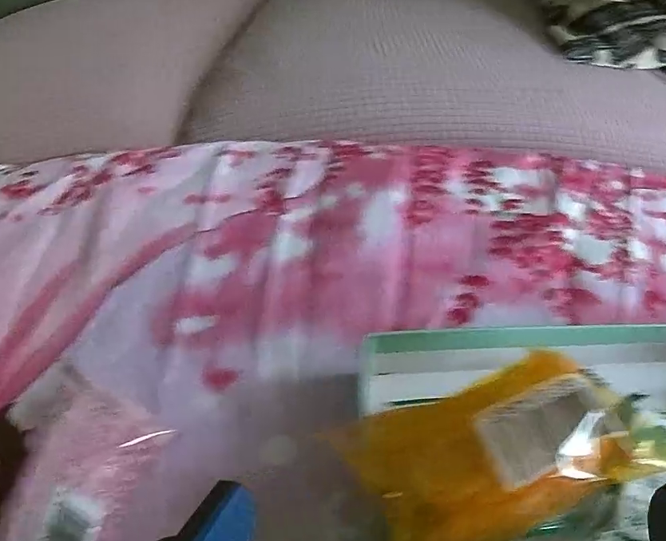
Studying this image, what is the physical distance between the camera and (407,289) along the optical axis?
0.242m

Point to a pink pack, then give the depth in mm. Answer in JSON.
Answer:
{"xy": [76, 479], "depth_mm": 154}

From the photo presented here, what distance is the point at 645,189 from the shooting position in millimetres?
309

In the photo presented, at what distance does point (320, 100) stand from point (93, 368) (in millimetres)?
263

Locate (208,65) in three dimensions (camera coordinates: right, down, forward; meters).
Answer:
(-0.151, -0.234, 0.514)

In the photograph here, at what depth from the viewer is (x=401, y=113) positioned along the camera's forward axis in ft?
1.198

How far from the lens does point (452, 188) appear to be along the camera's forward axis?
0.295 m

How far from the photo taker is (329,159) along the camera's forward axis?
1.047 ft

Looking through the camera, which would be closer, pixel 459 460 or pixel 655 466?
pixel 459 460

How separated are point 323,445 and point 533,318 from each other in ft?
0.403

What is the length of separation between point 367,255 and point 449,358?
76 millimetres

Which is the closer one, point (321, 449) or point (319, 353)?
point (321, 449)

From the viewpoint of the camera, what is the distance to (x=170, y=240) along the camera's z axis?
10.55 inches

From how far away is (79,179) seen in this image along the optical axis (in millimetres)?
313

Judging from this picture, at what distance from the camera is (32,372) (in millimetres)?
217

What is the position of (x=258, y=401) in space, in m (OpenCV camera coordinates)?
(-0.033, 0.055, 0.205)

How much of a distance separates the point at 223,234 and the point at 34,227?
140 millimetres

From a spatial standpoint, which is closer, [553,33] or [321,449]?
[321,449]
